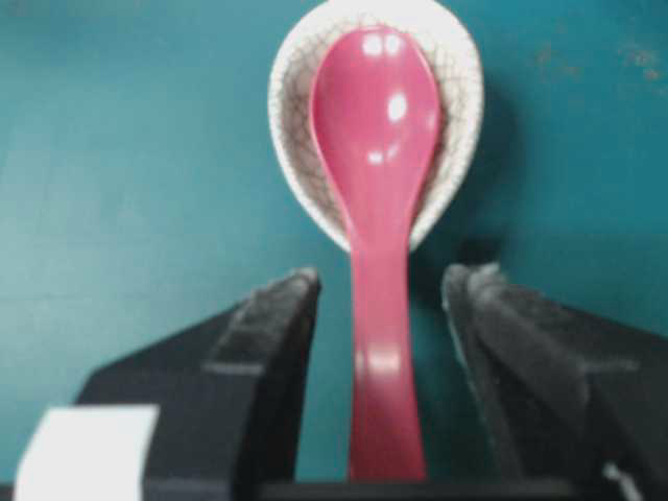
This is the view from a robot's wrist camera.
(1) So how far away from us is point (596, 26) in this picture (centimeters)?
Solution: about 23.4 centimeters
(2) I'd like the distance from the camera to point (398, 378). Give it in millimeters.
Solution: about 168 millimeters
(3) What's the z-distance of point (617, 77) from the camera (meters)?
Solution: about 0.225 meters
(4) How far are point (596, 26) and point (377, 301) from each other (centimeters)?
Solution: about 13.6 centimeters
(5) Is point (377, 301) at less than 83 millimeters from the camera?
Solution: no
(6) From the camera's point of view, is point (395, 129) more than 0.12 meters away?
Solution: yes
